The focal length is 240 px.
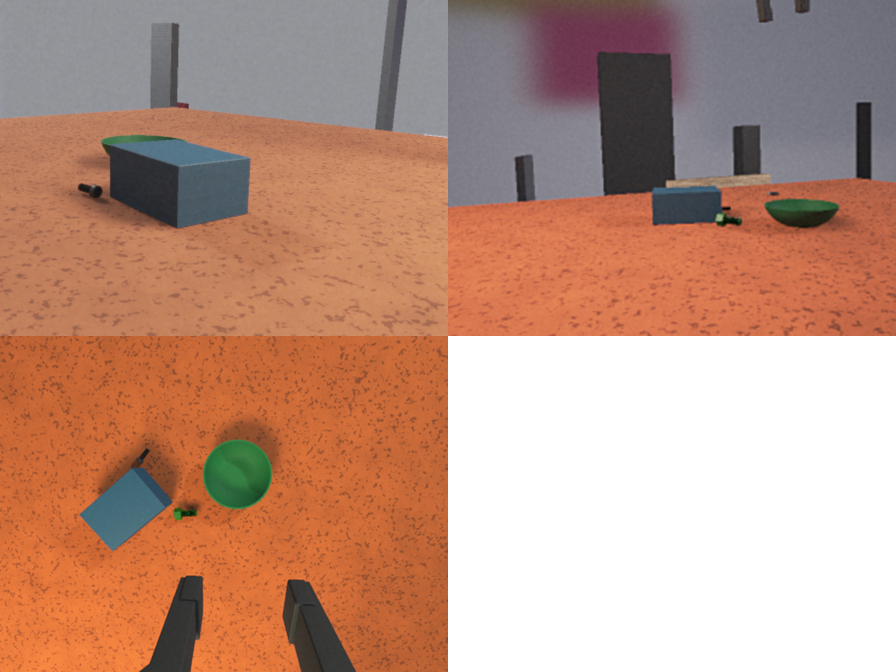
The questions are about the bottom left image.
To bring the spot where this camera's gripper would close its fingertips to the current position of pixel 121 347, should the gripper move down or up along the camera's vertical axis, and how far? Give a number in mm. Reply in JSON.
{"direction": "up", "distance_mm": 298}

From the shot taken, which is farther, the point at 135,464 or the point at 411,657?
the point at 411,657

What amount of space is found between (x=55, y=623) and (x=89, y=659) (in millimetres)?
98

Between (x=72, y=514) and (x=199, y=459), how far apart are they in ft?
0.822

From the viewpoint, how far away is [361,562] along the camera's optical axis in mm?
432

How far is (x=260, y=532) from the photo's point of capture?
42.9 centimetres

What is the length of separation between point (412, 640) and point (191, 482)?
1.638ft

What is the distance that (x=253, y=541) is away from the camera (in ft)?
1.418

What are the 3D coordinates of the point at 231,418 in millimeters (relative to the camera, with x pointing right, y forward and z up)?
(12, 400, 140)

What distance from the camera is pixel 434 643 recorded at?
45.1 cm

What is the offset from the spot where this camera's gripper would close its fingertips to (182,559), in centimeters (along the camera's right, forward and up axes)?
(-8.6, 31.6, -5.2)

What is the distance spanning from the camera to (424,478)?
1.328 ft

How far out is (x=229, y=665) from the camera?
0.474m

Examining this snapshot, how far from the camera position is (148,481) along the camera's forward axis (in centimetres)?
39.0

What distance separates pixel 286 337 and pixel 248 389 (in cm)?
9.5

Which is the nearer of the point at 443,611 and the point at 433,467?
the point at 433,467

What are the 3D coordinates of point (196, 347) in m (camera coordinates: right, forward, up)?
(-0.043, 0.385, 0.247)

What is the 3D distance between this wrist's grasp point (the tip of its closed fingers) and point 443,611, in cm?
52.0

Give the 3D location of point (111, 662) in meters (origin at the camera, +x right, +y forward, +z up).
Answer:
(-0.222, 0.482, -0.313)

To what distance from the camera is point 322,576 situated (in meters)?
0.438

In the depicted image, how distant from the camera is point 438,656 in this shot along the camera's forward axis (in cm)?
45.5

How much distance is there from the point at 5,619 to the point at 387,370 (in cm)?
81.3

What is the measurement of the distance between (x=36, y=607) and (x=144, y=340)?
1.711ft

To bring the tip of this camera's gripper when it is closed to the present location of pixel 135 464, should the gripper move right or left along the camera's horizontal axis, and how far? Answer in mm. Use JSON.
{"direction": "left", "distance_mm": 162}
